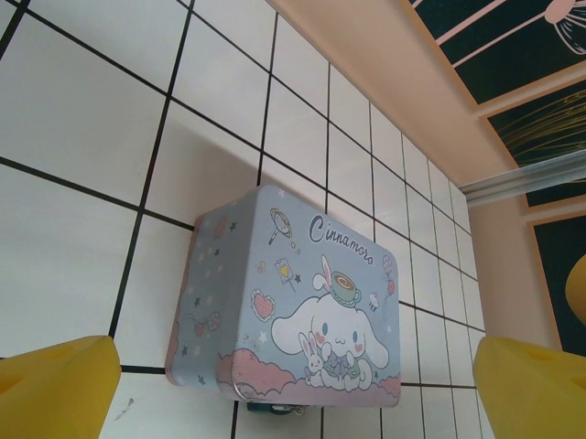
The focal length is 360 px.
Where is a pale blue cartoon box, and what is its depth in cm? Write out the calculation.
Location: (287, 315)
Endpoints: (281, 402), (294, 197)
Apparent size = √((294 − 281)² + (402 − 197)²) = 205 px
Actual size ≈ 12.7 cm
Depth = focal length × actual size / apparent size = 360 × 12.7 / 205 = 22.3 cm
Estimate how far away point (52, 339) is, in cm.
19.2
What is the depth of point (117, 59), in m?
0.260
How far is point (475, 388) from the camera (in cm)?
59.6
